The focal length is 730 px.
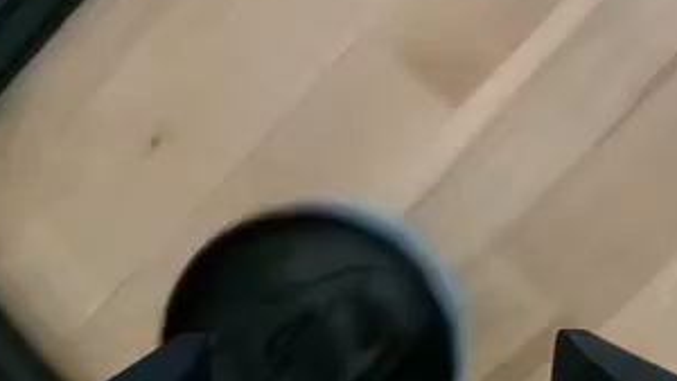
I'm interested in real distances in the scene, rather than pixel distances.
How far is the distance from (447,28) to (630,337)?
0.432ft

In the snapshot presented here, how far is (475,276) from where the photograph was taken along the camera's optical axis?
27.3cm

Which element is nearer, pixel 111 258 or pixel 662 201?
pixel 662 201

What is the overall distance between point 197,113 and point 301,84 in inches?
1.72

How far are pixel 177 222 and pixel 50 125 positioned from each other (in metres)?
0.070

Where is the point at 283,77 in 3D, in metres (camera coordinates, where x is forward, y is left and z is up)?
(0.290, 0.022, 0.044)

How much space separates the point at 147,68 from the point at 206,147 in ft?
0.137

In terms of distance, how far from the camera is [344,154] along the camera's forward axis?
284 millimetres

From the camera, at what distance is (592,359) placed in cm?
9.2

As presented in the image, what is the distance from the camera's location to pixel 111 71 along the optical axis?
30.1cm

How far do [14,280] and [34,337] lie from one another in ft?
0.083

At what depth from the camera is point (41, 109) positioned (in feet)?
0.999

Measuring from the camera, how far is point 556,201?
0.271 metres

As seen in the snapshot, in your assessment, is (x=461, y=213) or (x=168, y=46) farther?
(x=168, y=46)

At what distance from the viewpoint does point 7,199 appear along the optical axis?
0.994 feet

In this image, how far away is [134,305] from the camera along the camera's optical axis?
0.291 meters

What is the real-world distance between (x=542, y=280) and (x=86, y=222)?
0.182 metres

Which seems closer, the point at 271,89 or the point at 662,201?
the point at 662,201

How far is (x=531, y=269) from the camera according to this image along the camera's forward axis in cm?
27.0

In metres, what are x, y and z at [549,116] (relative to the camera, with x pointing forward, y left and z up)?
(0.274, -0.077, 0.027)

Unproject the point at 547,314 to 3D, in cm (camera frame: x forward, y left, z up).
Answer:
(26.8, -7.6, -4.5)
